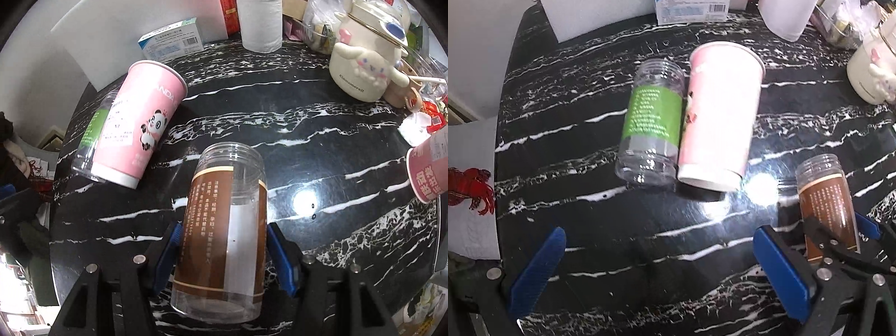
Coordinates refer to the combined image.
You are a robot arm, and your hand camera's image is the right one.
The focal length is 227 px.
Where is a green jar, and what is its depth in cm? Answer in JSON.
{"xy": [651, 124], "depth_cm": 20.7}
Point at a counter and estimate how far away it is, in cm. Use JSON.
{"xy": [576, 105], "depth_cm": 29.0}
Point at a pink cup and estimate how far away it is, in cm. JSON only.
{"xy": [719, 116], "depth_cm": 19.2}
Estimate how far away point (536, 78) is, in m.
0.314
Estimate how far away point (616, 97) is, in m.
0.289
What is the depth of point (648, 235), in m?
0.231
